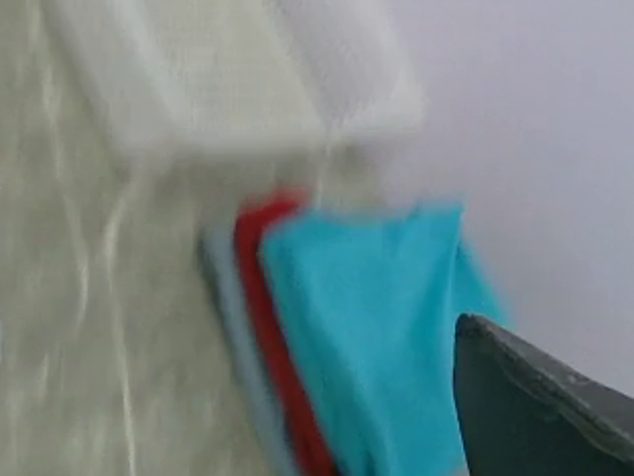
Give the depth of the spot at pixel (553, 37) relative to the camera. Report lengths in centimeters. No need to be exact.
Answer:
76 cm
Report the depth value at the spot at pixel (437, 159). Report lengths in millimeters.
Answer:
847 mm
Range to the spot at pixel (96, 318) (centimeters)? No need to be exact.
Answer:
53 cm
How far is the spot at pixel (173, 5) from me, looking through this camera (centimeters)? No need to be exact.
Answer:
75 cm
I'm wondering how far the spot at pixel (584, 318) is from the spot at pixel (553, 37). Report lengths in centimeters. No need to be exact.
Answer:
27 cm
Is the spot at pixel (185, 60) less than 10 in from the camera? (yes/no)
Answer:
no
